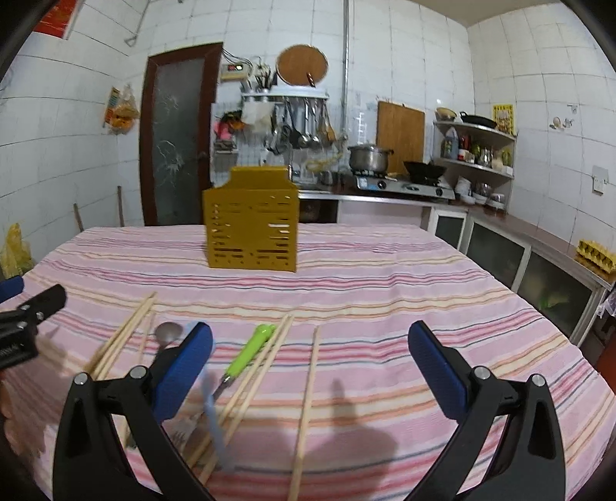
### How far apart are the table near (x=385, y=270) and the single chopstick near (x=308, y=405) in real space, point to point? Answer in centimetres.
27.6

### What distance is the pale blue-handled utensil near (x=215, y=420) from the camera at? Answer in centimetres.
13.8

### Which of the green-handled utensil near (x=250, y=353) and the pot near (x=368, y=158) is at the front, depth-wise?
green-handled utensil

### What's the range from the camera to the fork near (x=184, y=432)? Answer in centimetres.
12.1

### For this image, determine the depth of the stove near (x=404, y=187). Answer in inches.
49.7

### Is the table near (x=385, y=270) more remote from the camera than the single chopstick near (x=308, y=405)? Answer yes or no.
yes

